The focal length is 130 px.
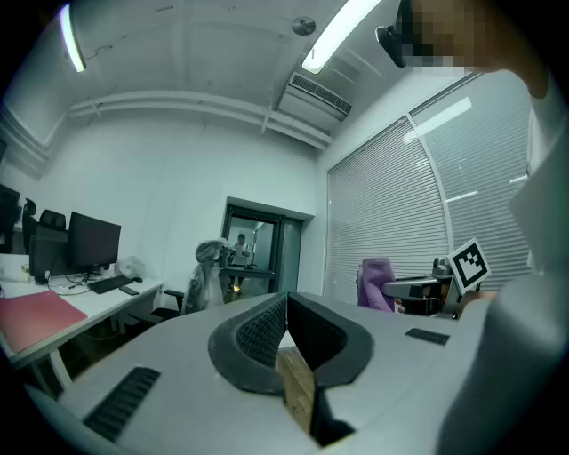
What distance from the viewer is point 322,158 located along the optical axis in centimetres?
186.7

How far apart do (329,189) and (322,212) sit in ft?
1.038

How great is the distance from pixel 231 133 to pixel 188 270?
183.8 centimetres

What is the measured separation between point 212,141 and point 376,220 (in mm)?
2117

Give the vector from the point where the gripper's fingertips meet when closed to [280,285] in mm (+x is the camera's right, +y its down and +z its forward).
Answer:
(-81, 787, 1726)

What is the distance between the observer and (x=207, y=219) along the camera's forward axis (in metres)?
1.361

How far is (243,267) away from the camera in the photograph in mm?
1720

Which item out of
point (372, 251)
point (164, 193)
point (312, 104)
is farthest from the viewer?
point (312, 104)

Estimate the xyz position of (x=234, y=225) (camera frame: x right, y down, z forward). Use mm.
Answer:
(-692, -27, 1746)

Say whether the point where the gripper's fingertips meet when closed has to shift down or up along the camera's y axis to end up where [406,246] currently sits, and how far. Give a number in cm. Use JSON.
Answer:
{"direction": "down", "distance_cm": 8.7}

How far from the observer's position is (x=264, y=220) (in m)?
1.878

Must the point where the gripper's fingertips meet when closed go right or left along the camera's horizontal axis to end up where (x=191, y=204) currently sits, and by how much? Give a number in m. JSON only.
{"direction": "left", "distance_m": 1.056}

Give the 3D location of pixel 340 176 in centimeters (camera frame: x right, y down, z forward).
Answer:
(66.7, -61.5, 149.9)

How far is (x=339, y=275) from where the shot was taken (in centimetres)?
131.9

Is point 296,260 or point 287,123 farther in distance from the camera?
point 296,260

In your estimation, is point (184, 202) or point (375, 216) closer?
point (375, 216)

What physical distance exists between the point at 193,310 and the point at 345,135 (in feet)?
7.381

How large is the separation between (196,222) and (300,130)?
1813 mm

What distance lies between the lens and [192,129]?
139.9 cm

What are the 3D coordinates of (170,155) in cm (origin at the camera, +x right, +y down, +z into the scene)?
(-145.2, -91.2, 126.5)

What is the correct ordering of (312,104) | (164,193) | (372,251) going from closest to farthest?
(372,251), (164,193), (312,104)

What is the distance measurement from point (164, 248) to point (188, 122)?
175.7cm

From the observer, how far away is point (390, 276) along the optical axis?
204 millimetres

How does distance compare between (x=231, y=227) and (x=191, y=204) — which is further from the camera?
(x=231, y=227)

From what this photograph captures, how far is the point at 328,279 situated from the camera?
1447 mm

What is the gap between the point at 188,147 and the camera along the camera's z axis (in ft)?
4.474

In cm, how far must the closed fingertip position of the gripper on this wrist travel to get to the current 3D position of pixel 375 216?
122.8
